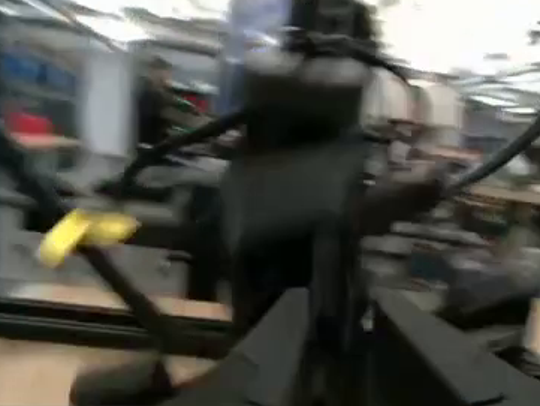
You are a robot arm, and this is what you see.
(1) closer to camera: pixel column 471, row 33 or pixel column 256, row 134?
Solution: Pixel column 256, row 134
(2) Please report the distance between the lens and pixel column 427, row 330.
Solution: 81 millimetres
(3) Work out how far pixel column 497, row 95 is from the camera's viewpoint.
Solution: 4129 millimetres
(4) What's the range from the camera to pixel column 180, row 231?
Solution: 868 millimetres
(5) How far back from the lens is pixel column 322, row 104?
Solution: 209 millimetres
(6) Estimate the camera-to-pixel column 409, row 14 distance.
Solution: 3992 millimetres
